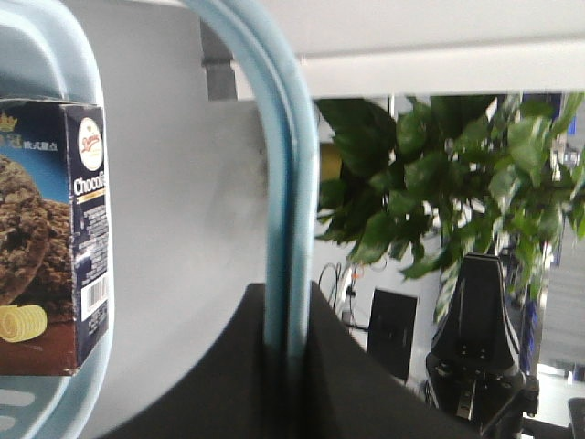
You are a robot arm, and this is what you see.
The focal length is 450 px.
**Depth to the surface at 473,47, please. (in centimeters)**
105.6 cm from the camera.

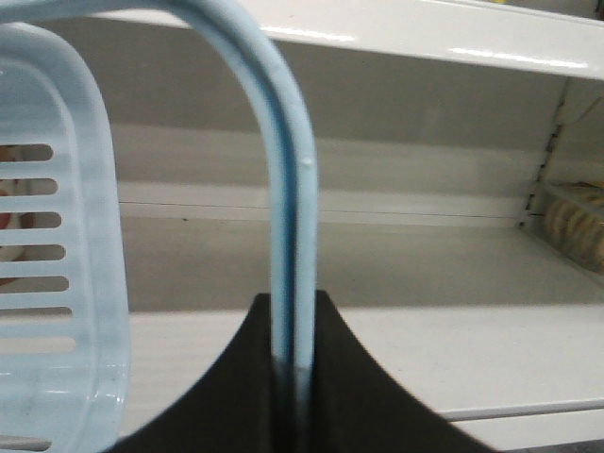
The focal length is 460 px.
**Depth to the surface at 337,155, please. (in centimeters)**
65.3 cm from the camera.

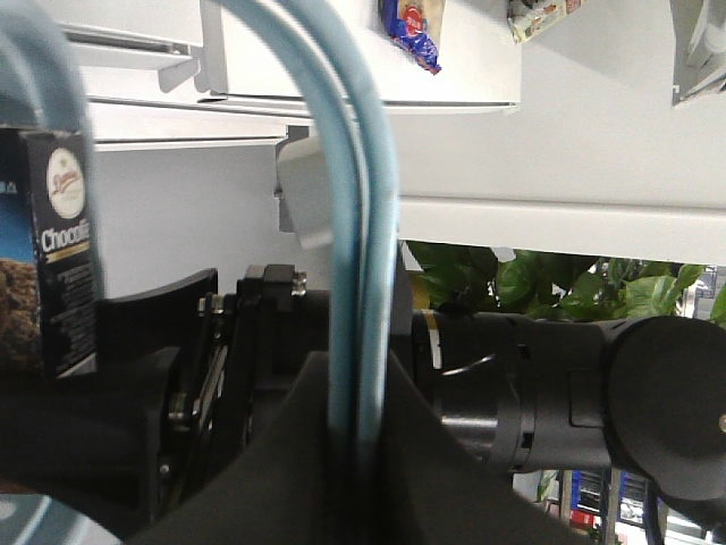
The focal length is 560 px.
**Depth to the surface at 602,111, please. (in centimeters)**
112.9 cm from the camera.

